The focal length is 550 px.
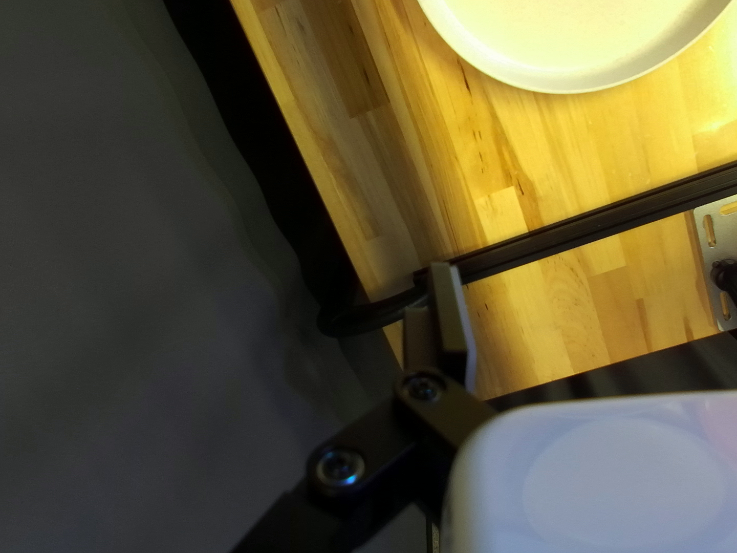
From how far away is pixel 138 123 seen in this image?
461mm

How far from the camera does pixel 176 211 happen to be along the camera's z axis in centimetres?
47.0

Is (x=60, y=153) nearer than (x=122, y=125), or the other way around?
(x=60, y=153)

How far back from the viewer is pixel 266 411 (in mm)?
489

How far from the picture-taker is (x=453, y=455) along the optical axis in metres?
0.090

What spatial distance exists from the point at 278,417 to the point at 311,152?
0.239 meters

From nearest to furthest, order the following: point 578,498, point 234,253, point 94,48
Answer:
point 578,498 → point 94,48 → point 234,253

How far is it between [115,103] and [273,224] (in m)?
0.191

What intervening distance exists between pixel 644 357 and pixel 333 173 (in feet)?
1.103

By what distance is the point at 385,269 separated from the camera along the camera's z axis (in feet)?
1.608

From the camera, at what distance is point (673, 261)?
1.521 ft

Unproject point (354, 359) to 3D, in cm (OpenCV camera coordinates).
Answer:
(-1.5, 9.0, 59.3)

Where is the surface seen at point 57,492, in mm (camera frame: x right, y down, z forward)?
(-176, 122, 313)

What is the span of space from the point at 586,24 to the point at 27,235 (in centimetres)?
40.6

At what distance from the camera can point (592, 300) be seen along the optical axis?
485 millimetres

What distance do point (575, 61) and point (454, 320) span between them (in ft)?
1.189

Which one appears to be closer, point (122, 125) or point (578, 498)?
point (578, 498)

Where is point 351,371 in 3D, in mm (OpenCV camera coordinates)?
(-19, 107, 608)

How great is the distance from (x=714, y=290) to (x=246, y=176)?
1.500 ft

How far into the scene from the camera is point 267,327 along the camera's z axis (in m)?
0.529

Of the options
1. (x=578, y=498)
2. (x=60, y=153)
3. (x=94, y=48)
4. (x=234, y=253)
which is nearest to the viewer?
(x=578, y=498)

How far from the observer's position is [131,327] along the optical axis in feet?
1.292

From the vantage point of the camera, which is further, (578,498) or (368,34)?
(368,34)
